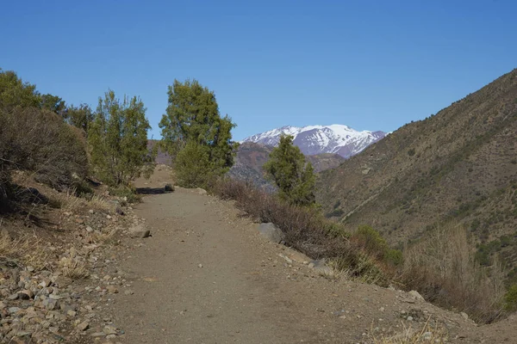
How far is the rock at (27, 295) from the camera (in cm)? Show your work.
Opposite edges: (18, 294), (33, 294)
True size ≈ 20.0 cm
Size in pixels = 33 − 18 = 15 px
Focal length ≈ 430 px
Distance = focal length × true size ÷ size in pixels = 430 × 20.0 ÷ 15 = 573.3 cm
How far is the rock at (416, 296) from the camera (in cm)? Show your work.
Opposite edges: (410, 290), (425, 301)
True size ≈ 39.1 cm
Size in pixels = √((425 − 410)² + (301 − 290)²) = 19 px
Distance = focal length × true size ÷ size in pixels = 430 × 39.1 ÷ 19 = 884.9 cm
